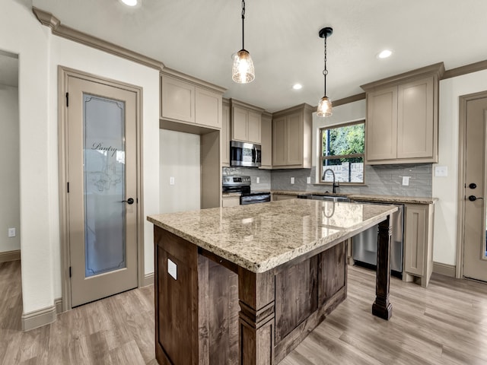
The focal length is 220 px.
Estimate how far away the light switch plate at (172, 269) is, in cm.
119.3
